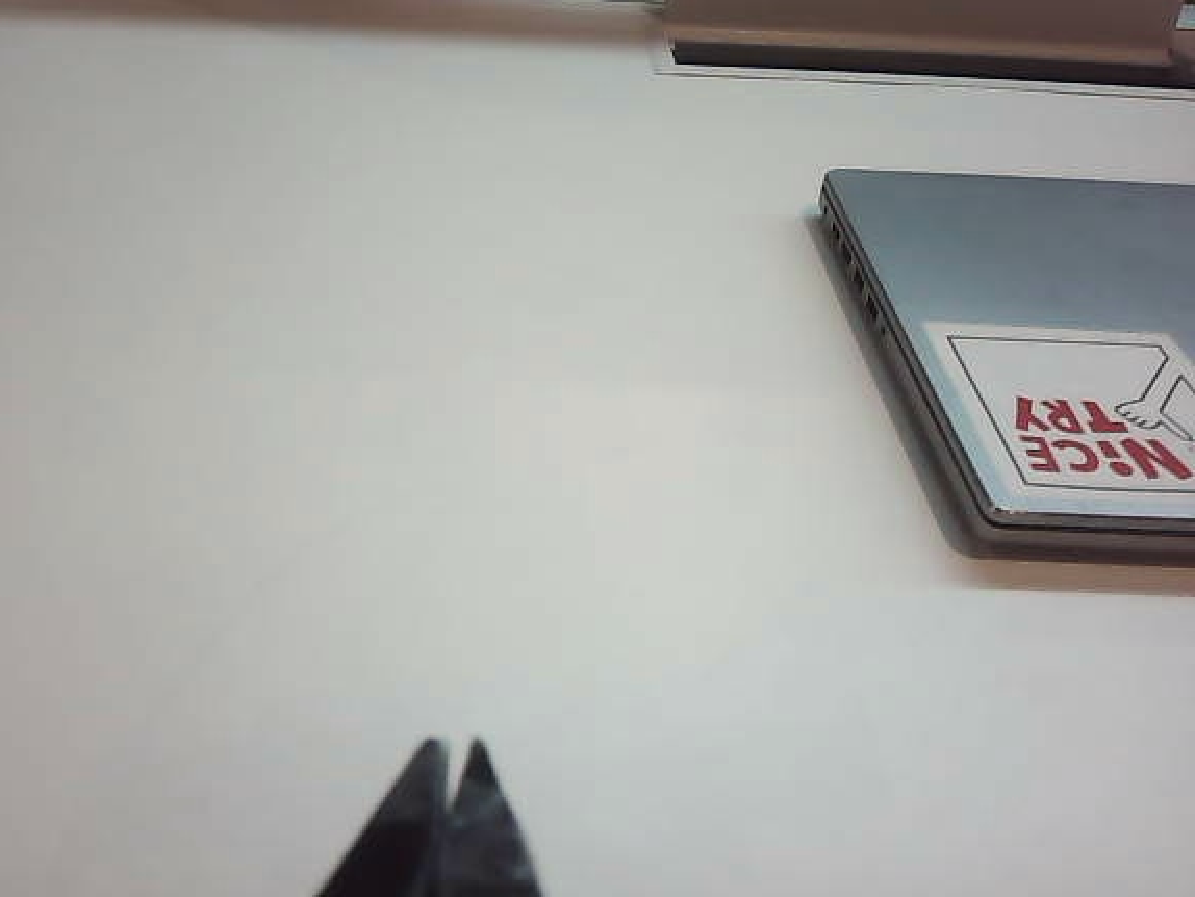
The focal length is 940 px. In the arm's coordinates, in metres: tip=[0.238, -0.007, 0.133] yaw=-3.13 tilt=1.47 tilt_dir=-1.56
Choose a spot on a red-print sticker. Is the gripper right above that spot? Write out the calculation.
Red-print sticker: pixel (1085, 408)
Where the gripper would land: below the picture
Offset right in the picture: about 0.190 m
Offset up in the picture: about 0.207 m
Picture right, in the arm's axes = (cos(yaw), sin(yaw)) = (cos(-3.13), sin(-3.13)) = (-1.000, -0.012)
Picture up, in the arm's axes = (-sin(yaw), cos(yaw)) = (0.012, -1.000)
Move = offset right * picture right + offset up * picture up = 0.190 * (-1.000, -0.012) + 0.207 * (0.012, -1.000) = (-0.188, -0.209) m
Goal = tip + move = (0.238, -0.007) + (-0.188, -0.209) = (0.050, -0.216) m
Length of the move = sqrt((-0.188)^2 + (-0.209)^2) = 0.281 m
Lined up (within 0.02 m)? 0.281 >= 0.02, so no
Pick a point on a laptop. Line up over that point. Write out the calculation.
Laptop: pixel (1025, 304)
Where the gripper would land: below the picture
Offset right in the picture: about 0.194 m
Offset up in the picture: about 0.271 m
Picture right, in the arm's axes = (cos(yaw), sin(yaw)) = (cos(-3.13), sin(-3.13)) = (-1.000, -0.012)
Picture up, in the arm's axes = (-sin(yaw), cos(yaw)) = (0.012, -1.000)
Move = offset right * picture right + offset up * picture up = 0.194 * (-1.000, -0.012) + 0.271 * (0.012, -1.000) = (-0.191, -0.273) m
Goal = tip + move = (0.238, -0.007) + (-0.191, -0.273) = (0.047, -0.280) m
Length of the move = sqrt((-0.191)^2 + (-0.273)^2) = 0.333 m
Lined up before the move (within 0.02 m)? 0.333 >= 0.02, so no
